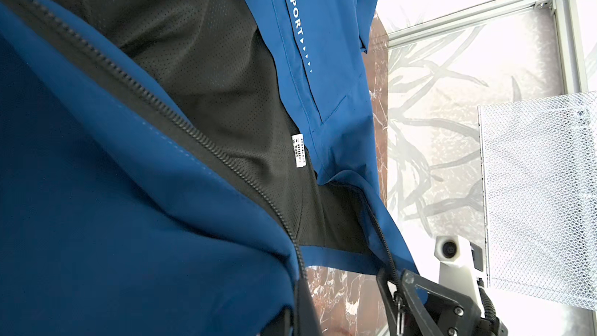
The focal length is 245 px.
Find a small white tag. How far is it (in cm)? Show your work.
Pixel: (299, 150)
Edge pixels: (296, 134), (302, 167)
Span in the image = sqrt((302 - 296)^2 + (167 - 134)^2) = 34 px
Physical span: about 3.7 cm
Distance = focal length * physical span / span in the image = 245 * 3.7 / 34 = 26.7 cm
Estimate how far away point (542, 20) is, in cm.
56.9
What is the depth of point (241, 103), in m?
0.199
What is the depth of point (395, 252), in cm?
26.1
